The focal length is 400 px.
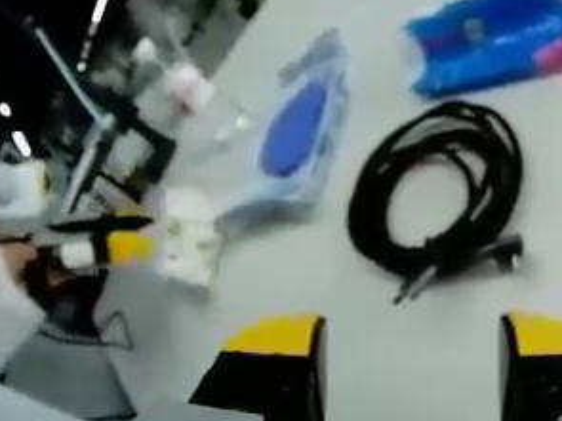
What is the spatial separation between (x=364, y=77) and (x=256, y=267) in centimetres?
19.3

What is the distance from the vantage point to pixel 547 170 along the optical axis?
161mm

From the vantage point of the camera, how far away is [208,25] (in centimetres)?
440.5

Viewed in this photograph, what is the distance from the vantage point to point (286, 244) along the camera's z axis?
0.312m

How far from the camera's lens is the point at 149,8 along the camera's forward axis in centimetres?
448.3

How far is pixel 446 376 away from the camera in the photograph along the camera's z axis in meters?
0.160

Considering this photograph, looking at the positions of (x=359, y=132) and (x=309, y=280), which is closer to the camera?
(x=309, y=280)

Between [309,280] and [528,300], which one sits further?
[309,280]

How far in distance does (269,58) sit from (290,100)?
24.3 centimetres

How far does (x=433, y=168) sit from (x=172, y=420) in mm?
205

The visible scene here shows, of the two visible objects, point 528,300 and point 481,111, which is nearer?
point 528,300

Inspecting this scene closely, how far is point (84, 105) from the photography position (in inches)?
29.47

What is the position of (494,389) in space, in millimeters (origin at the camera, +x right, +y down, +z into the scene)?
(80, 79, 139)

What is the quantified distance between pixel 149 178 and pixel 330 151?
1.856 ft

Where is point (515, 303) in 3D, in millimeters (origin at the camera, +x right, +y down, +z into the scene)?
(96, 44, 149)

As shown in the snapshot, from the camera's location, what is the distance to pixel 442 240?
0.176 meters

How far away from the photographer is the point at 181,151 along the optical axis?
29.50 inches
